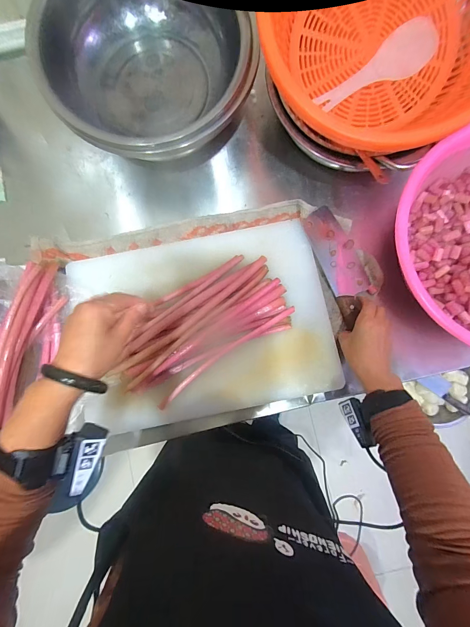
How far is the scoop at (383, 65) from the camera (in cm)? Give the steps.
Opposite edges: (325, 111), (432, 20)
Real size ≈ 22.8 cm
Size in the image = √((432 − 325)² + (111 − 20)²) = 140 px
Focal length ≈ 290 px
Depth = focal length × real size ÷ size in the image = 290 × 22.8 ÷ 140 = 47.2 cm
